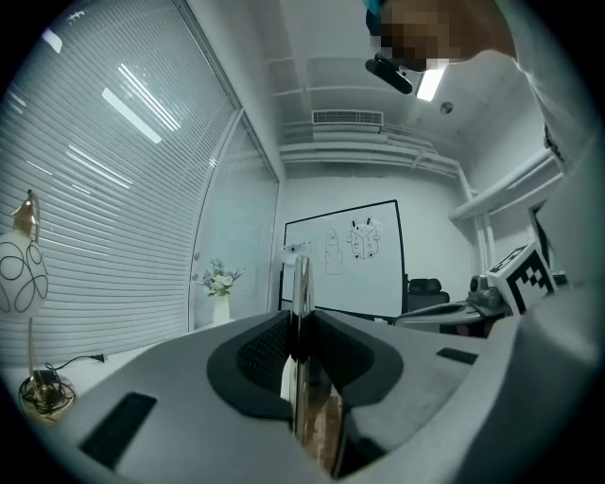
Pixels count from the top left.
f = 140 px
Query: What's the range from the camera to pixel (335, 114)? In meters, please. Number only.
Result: 1.351
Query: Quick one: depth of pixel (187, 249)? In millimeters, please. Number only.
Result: 585
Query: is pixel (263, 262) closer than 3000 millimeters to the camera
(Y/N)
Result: Y
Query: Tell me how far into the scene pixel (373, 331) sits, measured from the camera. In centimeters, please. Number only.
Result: 6.6
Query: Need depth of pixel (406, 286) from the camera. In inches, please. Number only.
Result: 32.3
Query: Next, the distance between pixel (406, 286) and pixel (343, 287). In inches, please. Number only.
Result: 18.6
